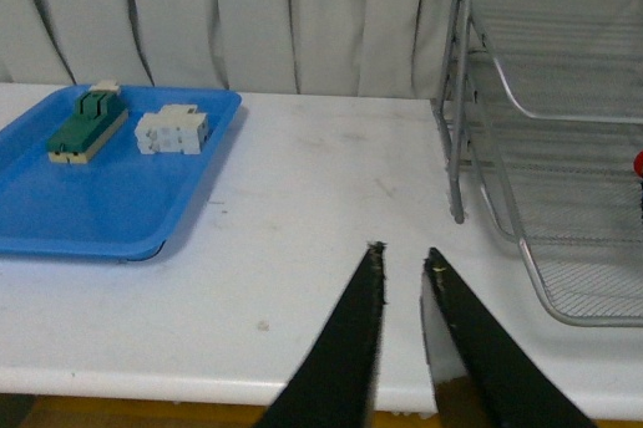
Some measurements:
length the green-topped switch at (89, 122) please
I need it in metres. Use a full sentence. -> The maximum extent of the green-topped switch at (89, 122) is roughly 0.121 metres.
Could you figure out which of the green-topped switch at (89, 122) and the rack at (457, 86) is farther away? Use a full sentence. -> Seen from the camera, of the green-topped switch at (89, 122) and the rack at (457, 86) the further one is the green-topped switch.
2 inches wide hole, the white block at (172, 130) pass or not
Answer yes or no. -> no
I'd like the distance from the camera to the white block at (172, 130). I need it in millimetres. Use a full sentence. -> From the lens, the white block at (172, 130) is about 592 millimetres away.
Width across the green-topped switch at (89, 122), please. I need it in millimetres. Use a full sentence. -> To fit around the green-topped switch at (89, 122), the fingers should spread 59 millimetres.
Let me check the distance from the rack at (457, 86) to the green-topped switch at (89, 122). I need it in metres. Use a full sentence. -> A string stretched from the rack at (457, 86) to the green-topped switch at (89, 122) would measure 0.444 metres.
